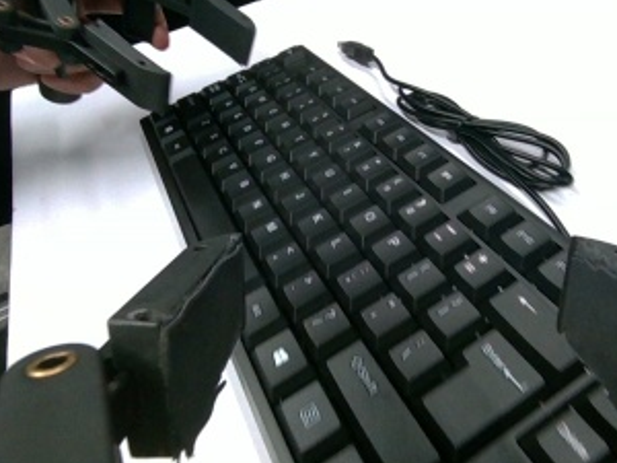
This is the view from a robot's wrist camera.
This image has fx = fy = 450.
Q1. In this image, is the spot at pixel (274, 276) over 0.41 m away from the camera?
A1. no

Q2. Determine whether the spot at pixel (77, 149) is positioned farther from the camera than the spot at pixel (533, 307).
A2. yes

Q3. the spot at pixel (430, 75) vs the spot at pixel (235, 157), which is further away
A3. the spot at pixel (430, 75)

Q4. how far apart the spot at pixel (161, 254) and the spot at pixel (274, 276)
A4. 0.083 m

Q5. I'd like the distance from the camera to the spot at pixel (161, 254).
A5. 0.239 m

